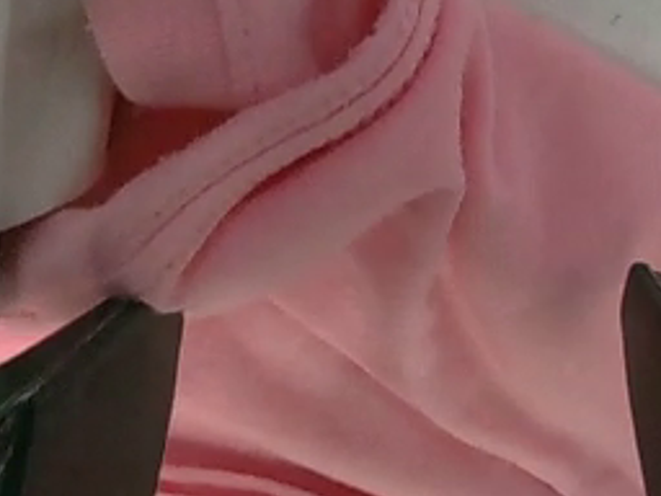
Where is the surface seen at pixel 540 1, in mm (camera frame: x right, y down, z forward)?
(32, -38, 152)

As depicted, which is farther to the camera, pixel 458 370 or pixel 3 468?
pixel 458 370

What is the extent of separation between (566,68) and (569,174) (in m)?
0.02

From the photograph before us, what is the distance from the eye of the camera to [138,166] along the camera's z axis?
0.13 meters

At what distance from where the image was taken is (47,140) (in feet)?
0.41

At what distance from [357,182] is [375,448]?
6.6cm

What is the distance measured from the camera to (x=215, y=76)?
12.3cm

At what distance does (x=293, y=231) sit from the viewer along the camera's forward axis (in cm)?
13.1

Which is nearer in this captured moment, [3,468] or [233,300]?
[3,468]

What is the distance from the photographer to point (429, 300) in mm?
153

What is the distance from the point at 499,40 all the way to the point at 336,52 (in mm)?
30

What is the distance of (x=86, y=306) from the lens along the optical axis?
13.7 centimetres

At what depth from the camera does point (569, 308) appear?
15.7 centimetres

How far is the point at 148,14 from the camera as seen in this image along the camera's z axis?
0.12m

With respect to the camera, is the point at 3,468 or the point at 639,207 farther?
the point at 639,207

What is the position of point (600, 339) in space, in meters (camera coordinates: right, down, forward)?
(0.044, 0.015, 0.162)

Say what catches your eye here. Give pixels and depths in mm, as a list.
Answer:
- bunched pink sleeve (290,81): 124 mm

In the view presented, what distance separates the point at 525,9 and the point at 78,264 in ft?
0.25
